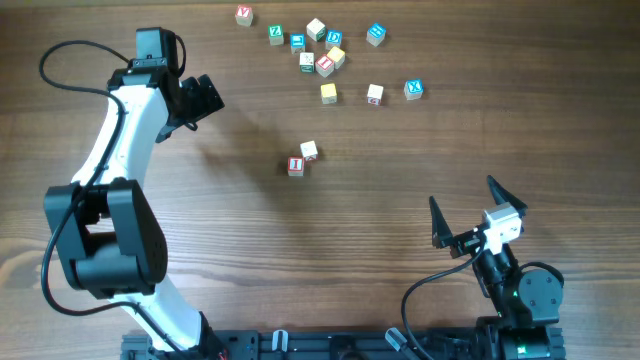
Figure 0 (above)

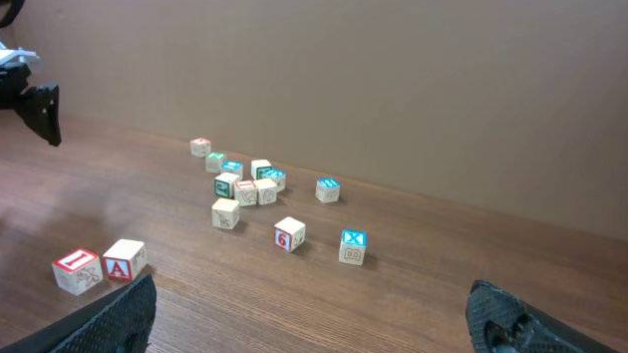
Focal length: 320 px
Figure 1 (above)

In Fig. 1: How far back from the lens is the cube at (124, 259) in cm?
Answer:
33.0 cm
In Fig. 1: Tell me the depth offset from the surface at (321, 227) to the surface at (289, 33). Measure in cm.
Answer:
11.3 cm
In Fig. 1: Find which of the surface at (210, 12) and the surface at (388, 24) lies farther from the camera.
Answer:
the surface at (210, 12)
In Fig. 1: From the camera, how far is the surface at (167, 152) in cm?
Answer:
67.9 cm
